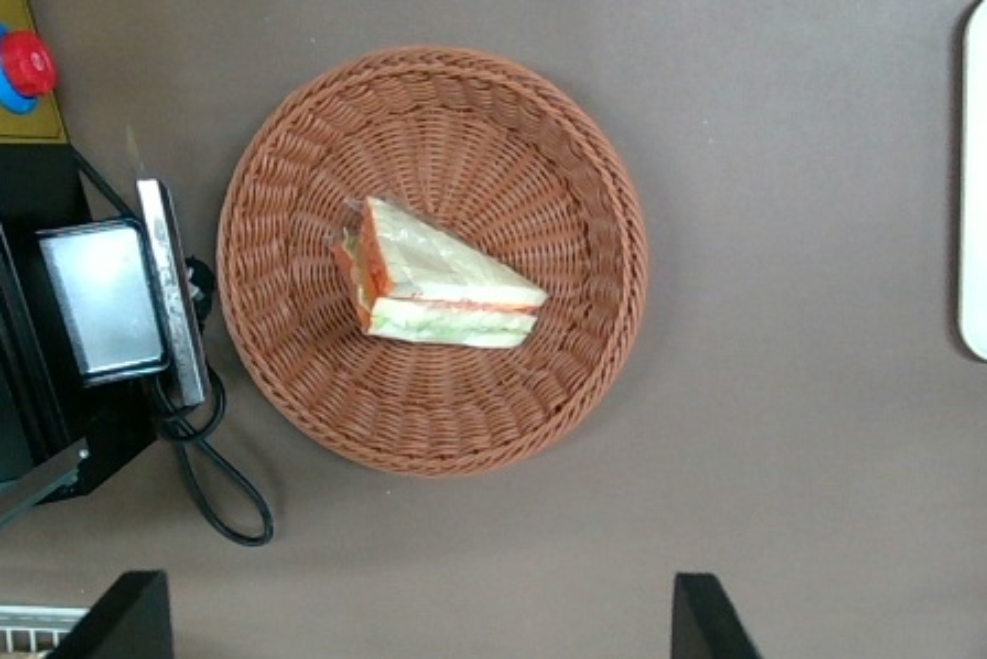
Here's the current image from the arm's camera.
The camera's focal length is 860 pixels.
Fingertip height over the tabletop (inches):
18.7
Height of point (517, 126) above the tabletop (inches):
1.0
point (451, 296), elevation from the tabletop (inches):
4.0
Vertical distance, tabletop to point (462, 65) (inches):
2.2
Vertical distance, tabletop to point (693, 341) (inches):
0.0
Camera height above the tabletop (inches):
24.6
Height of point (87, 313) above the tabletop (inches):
2.3
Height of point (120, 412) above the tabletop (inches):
2.4
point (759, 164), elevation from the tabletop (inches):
0.0
